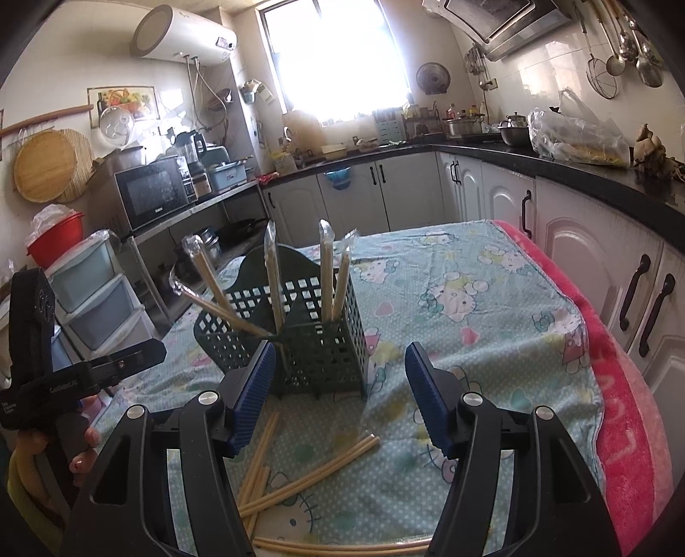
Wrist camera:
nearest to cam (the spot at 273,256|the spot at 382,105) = The spot at 273,256
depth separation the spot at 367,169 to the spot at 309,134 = 0.41m
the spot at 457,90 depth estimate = 1.60m
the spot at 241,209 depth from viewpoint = 1.90m
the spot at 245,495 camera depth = 0.18m
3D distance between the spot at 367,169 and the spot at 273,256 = 1.64m
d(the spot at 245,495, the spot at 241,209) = 2.01m
